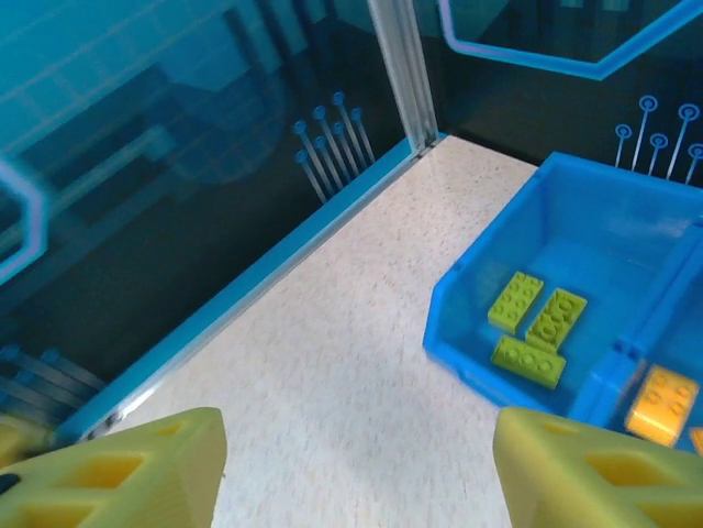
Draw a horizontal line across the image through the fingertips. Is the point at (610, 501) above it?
no
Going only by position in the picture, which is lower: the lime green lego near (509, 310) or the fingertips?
the fingertips
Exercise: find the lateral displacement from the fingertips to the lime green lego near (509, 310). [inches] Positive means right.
6.4
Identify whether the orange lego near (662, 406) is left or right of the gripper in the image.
right
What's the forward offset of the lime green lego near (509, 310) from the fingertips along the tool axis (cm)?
31.9
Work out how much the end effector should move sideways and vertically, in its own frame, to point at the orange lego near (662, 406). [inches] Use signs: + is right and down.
(9.6, 6.9)
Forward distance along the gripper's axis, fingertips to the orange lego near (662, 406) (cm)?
18.8
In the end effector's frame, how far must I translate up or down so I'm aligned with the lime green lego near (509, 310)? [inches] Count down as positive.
6.6
